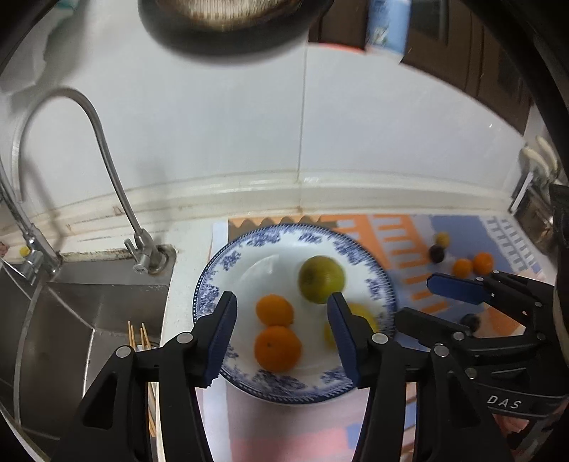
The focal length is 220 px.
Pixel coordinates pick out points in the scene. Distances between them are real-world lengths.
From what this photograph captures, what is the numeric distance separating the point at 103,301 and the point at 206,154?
0.862ft

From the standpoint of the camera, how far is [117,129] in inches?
8.36

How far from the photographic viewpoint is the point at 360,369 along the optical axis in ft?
0.22

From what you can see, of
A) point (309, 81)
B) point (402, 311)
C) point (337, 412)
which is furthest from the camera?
point (309, 81)

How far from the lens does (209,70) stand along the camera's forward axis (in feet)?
0.62

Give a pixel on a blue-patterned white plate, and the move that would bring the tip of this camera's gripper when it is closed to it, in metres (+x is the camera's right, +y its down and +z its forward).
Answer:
(231, 263), offset (-0.060, -0.009, 0.124)

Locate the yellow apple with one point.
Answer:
(359, 309)

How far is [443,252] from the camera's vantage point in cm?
26.0

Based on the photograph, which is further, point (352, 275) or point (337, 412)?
point (352, 275)

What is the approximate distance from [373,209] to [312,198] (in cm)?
11.0

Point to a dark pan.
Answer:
(227, 32)

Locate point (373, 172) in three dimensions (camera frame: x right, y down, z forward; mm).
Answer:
(150, -113, 325)

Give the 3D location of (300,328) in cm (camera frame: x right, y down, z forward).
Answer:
(1.9, 8.7, 20.6)

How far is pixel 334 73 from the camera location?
0.21 m

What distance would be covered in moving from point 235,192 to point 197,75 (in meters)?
0.18

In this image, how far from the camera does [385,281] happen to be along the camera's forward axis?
233 mm

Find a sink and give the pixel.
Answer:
(71, 320)

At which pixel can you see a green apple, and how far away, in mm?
[322,279], 202 mm

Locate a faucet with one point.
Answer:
(106, 160)

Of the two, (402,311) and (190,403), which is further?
(402,311)

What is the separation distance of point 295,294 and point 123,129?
1.047 feet

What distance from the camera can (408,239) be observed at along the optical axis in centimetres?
30.2

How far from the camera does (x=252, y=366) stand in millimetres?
171
